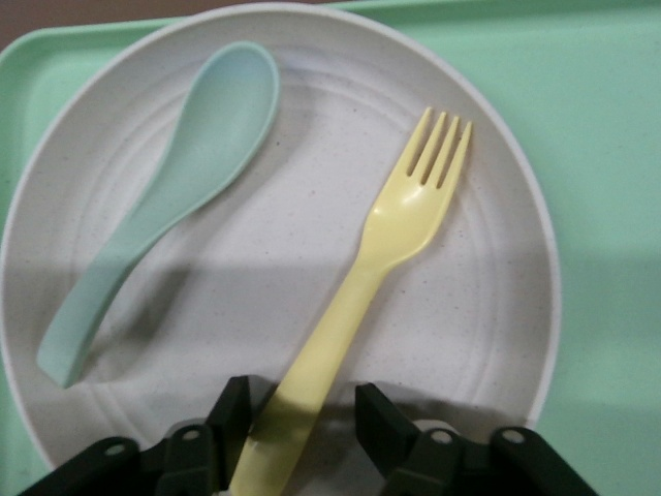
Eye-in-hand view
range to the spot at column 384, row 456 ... 10.4cm
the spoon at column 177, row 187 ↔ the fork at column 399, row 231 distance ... 8.8cm
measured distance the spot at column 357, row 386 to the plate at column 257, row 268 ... 6.0cm
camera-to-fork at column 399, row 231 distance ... 14.9cm
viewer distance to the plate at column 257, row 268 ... 16.1cm
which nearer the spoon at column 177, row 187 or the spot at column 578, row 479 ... The spot at column 578, row 479
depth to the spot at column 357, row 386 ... 14.7cm
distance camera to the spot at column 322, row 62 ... 15.7cm
